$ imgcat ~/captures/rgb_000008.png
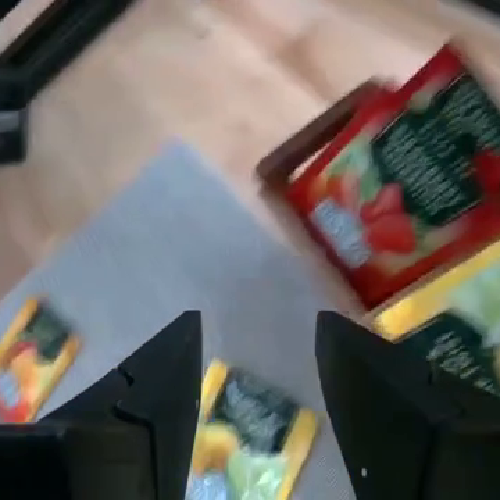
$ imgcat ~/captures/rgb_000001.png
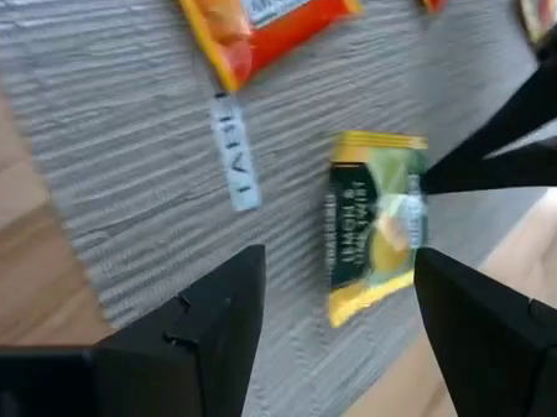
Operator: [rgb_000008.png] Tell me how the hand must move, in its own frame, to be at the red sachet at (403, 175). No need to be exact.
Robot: right by 57 mm, up by 22 mm, forward by 74 mm
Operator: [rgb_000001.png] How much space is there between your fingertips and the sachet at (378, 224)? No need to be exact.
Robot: 46 mm
